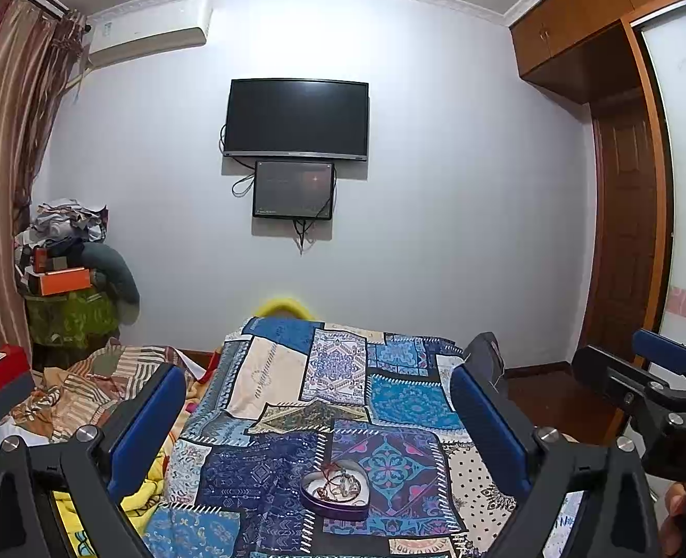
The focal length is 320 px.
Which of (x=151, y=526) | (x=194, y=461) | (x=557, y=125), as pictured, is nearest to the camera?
(x=151, y=526)

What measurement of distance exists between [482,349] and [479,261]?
1.665 feet

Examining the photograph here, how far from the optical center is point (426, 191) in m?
1.653

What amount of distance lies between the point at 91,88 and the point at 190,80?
78.1 cm

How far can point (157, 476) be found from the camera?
0.416 metres

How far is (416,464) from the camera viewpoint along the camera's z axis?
0.448 m

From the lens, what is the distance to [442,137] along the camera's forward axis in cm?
161.0

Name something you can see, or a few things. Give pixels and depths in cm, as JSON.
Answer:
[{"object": "purple heart-shaped tin", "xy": [336, 492], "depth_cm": 37.0}, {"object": "blue patchwork cloth", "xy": [317, 408], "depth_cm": 64.7}]

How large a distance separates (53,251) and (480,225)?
7.576ft

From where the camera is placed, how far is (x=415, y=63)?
151.6 centimetres

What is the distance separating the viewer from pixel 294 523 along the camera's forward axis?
325 mm

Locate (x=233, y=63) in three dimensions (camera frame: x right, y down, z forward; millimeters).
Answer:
(-590, -1216, 1416)

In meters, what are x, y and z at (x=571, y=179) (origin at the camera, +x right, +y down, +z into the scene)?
(1.632, -0.688, 1.741)

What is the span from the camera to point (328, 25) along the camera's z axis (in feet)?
4.667

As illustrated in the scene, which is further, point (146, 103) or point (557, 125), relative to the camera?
point (557, 125)

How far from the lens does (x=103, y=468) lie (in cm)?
5.7

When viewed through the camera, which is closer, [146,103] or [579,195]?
[146,103]

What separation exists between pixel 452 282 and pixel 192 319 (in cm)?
149.5
